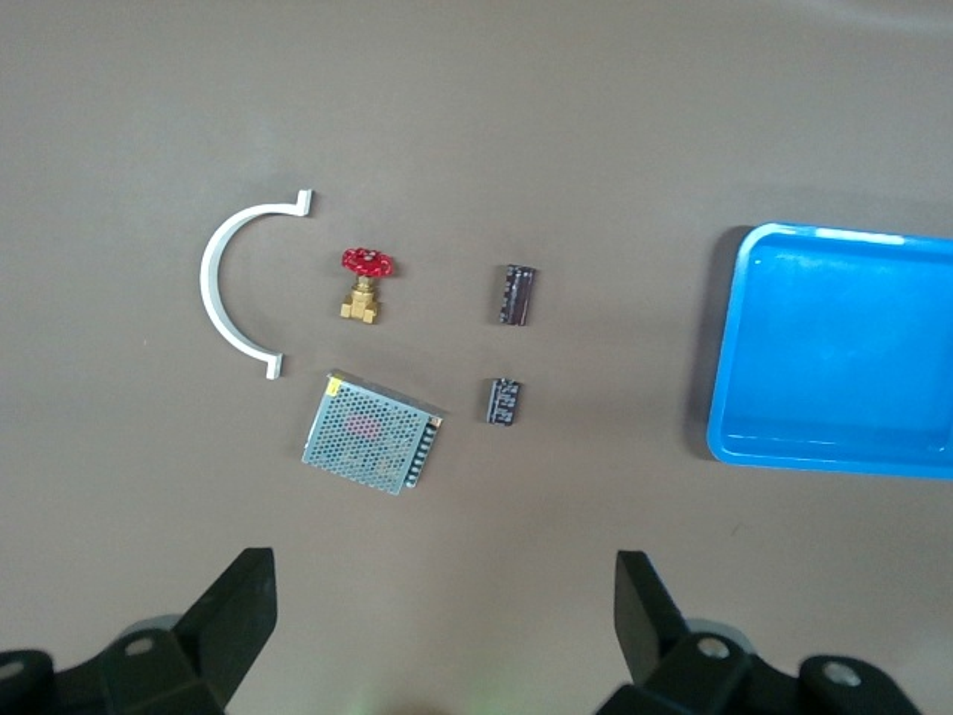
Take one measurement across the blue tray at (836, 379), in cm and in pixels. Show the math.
Physical size: about 26.3 cm
Opposite edges: (829, 469), (845, 230)
Size in the image = sqrt((845 - 829)^2 + (469 - 230)^2) = 240 px
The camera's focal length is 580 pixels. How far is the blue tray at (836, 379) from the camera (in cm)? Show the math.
Depth = focal length * physical size / size in the image = 580 * 26.3 / 240 = 63.6 cm
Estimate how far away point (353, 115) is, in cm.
58.4
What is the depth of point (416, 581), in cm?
68.4
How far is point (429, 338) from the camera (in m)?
0.63
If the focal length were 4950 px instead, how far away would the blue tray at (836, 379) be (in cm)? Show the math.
Depth = focal length * physical size / size in the image = 4950 * 26.3 / 240 = 542.4 cm
